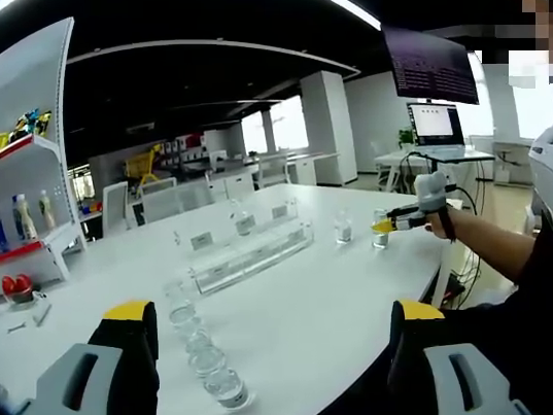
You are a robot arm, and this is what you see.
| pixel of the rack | (250, 250) |
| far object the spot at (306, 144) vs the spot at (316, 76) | spot at (306, 144) |
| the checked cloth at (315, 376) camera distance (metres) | not in this picture |
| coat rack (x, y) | no coat rack in view |
